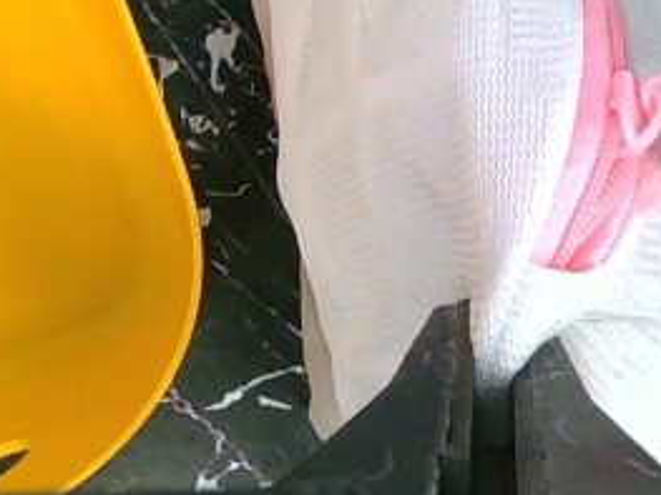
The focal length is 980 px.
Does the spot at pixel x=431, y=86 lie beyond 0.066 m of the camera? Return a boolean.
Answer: true
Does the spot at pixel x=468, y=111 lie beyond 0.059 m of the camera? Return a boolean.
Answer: true
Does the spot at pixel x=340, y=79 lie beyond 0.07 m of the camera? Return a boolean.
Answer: true
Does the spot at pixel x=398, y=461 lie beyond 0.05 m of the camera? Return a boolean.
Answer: true
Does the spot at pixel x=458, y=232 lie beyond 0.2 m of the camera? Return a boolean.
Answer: false
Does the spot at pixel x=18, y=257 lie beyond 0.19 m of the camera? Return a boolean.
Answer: true
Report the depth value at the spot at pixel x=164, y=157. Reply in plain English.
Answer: I'd estimate 0.217 m.
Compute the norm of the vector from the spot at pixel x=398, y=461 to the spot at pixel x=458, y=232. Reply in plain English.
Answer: 0.043 m or so.
